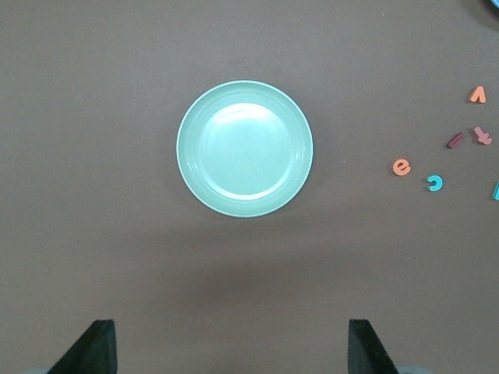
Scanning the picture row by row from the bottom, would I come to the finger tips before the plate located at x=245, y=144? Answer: yes
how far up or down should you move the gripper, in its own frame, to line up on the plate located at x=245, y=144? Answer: 76mm up
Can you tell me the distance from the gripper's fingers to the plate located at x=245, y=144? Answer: 439mm
